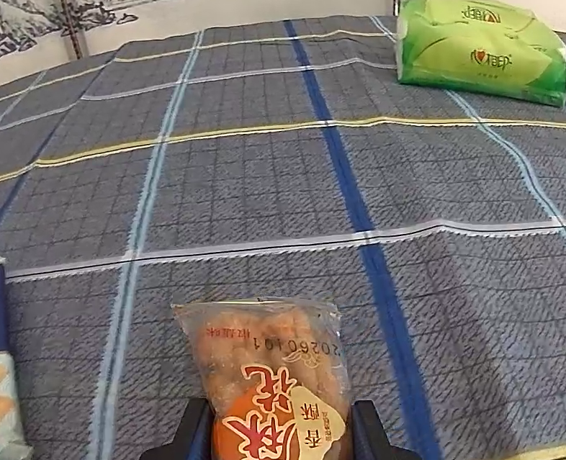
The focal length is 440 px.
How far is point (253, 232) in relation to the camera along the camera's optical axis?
7.85 inches

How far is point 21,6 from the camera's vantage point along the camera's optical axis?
21.39 inches

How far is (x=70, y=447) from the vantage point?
12.4 cm

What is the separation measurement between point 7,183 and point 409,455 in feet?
0.987

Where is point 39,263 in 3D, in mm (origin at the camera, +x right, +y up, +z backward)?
(-122, -13, -199)

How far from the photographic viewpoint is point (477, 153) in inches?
9.44

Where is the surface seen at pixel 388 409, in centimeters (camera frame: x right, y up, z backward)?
(3.4, -5.6, -12.8)

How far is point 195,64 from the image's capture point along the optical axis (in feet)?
1.304

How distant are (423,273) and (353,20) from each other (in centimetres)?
41.5

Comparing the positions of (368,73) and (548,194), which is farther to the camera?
(368,73)

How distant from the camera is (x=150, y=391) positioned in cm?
14.0

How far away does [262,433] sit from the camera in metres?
0.098

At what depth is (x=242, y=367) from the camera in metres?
0.114

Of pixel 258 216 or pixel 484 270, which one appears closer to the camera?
pixel 484 270

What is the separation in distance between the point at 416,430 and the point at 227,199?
142 millimetres

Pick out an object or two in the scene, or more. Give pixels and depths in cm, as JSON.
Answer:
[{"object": "green pack", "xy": [482, 50], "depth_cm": 28.3}, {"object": "plaid tablecloth", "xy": [529, 270], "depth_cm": 16.9}]

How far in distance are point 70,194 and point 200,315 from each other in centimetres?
16.0

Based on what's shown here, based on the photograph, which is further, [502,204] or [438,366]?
[502,204]
